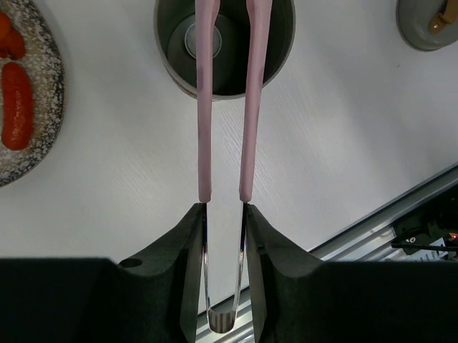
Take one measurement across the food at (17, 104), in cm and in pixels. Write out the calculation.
Actual size ≈ 9.3 cm
Endpoints: (17, 64), (17, 149)
Size in the image = 149 - 64 = 85 px
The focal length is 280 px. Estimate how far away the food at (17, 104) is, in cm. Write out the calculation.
Distance from the camera = focal length × actual size / size in the image = 280 × 9.3 / 85 = 30.6 cm
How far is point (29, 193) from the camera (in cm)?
35.3
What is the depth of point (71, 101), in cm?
33.5
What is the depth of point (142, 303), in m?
0.044
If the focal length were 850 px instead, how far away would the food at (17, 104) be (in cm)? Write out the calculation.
Distance from the camera = focal length × actual size / size in the image = 850 × 9.3 / 85 = 93.0 cm
